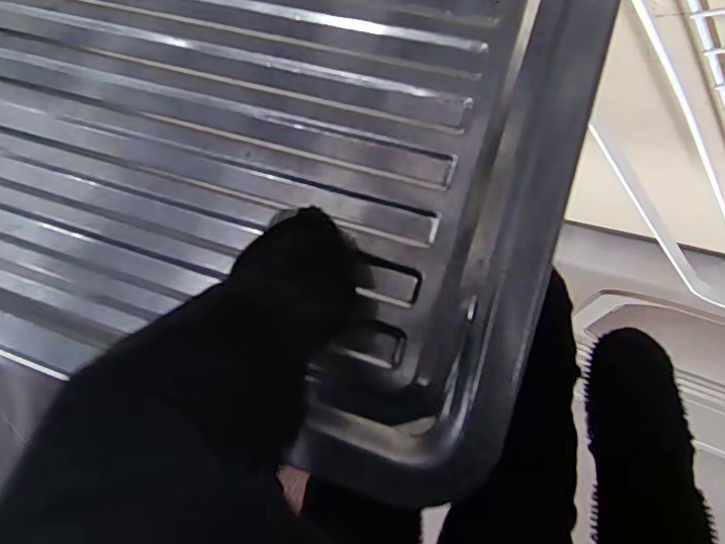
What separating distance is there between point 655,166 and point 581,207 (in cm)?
11.4

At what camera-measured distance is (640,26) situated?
0.989ft

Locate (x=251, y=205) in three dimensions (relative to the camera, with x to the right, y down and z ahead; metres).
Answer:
(-0.025, -0.015, 0.125)

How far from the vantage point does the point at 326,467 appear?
0.106 meters

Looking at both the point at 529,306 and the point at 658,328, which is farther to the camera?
the point at 658,328

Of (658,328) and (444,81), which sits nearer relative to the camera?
(444,81)

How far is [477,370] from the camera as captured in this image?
106mm

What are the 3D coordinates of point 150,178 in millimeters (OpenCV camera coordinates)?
(-50, -22, 130)

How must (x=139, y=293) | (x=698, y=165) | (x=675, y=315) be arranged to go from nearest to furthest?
(x=139, y=293) < (x=698, y=165) < (x=675, y=315)

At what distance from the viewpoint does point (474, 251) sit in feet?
0.366

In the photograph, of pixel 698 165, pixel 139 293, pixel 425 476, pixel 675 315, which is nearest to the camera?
pixel 425 476

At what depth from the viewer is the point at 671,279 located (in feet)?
1.587

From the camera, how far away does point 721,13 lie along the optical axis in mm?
271

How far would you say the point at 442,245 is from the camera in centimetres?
11.5

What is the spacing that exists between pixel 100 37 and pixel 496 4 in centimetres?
9.9

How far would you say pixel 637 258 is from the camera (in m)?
0.507

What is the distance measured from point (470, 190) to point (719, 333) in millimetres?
454

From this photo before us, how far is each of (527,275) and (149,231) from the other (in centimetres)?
8.5

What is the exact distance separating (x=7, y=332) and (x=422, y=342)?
93 mm

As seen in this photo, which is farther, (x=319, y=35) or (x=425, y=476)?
(x=319, y=35)

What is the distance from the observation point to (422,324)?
11.3 centimetres

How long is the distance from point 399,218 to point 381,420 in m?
0.041

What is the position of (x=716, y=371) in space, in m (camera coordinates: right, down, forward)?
(0.297, 0.083, 0.458)
